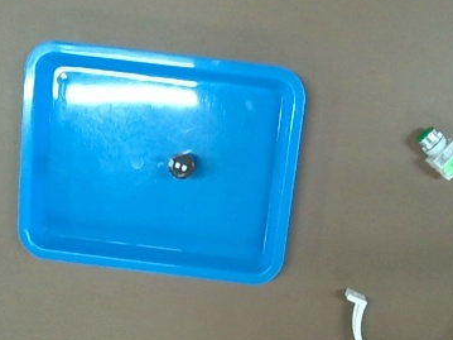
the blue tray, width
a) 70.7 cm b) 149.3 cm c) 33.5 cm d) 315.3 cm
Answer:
c
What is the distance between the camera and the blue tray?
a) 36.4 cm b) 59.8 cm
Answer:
b
